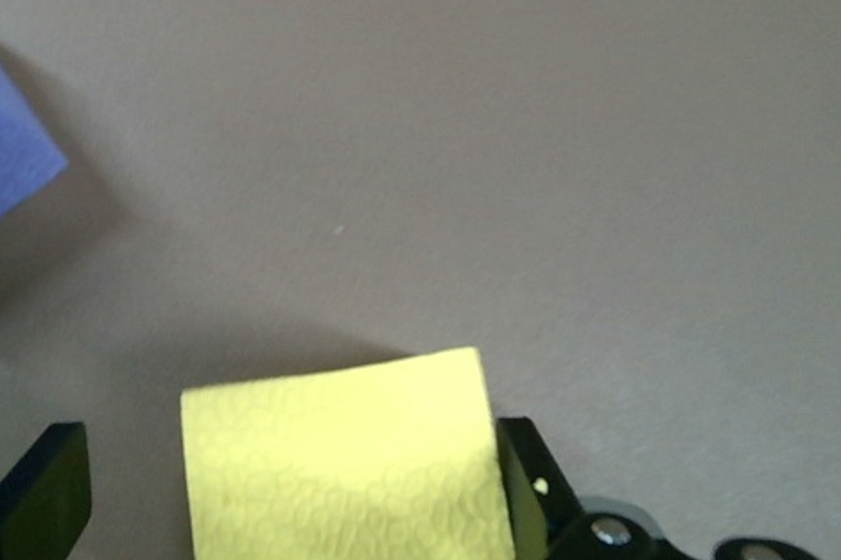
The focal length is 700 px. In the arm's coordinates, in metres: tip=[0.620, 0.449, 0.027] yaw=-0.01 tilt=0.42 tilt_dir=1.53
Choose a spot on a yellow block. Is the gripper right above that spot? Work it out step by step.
Yellow block: pixel (345, 487)
Spot straight below the gripper: (293, 429)
Offset right in the picture ≈ 0.011 m
Offset up in the picture ≈ -0.009 m
Picture right, in the arm's axes = (cos(yaw), sin(yaw)) = (cos(-0.01), sin(-0.01)) = (1.000, -0.010)
Picture up, in the arm's axes = (-sin(yaw), cos(yaw)) = (0.010, 1.000)
Move = offset right · picture right + offset up · picture up = 0.011 · (1.000, -0.010) + (-0.009) · (0.010, 1.000) = (0.011, -0.009) m
Goal = tip + move = (0.620, 0.449) + (0.011, -0.009) = (0.631, 0.440) m
Length of the move = √(0.011² + (-0.009)²) = 0.014 m
Lined up (within 0.02 m)? 0.014 < 0.02, so yes
